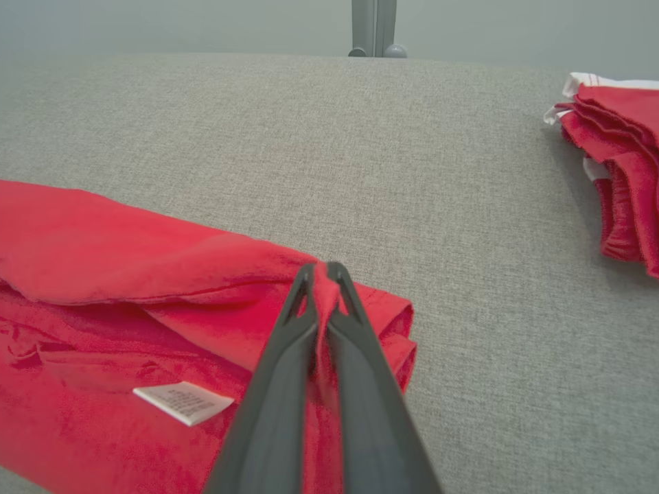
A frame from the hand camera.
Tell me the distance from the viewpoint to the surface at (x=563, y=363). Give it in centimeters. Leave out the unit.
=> 17
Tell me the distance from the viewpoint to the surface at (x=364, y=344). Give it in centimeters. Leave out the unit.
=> 7
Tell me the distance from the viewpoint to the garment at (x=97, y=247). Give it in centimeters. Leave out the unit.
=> 18
